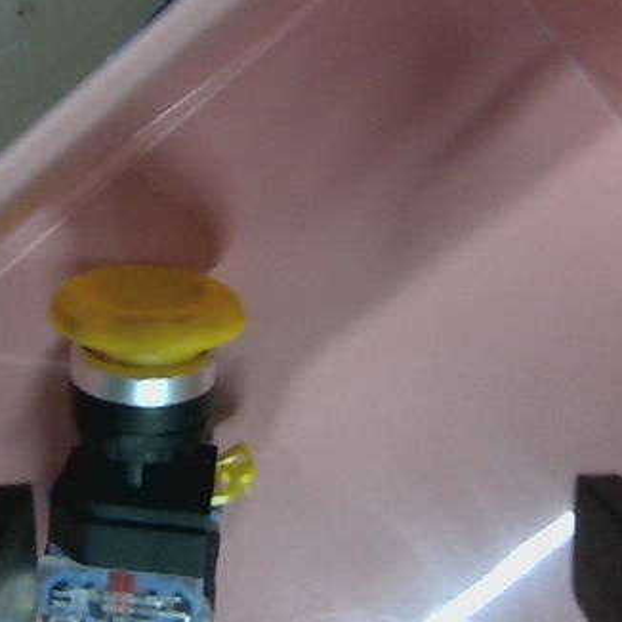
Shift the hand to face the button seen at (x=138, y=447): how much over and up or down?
1.2 in left and 0.3 in up.
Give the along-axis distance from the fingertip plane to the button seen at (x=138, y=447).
0.3 in.
